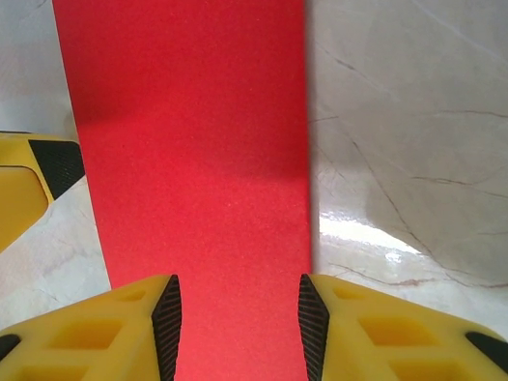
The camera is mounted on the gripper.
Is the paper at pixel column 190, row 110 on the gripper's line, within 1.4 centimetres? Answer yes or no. No.
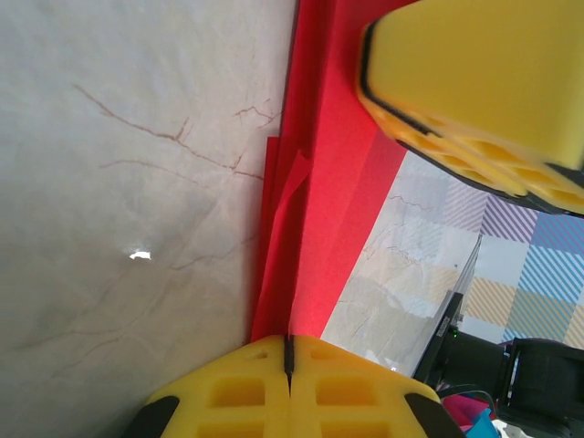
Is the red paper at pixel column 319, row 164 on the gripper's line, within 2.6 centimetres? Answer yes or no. No.
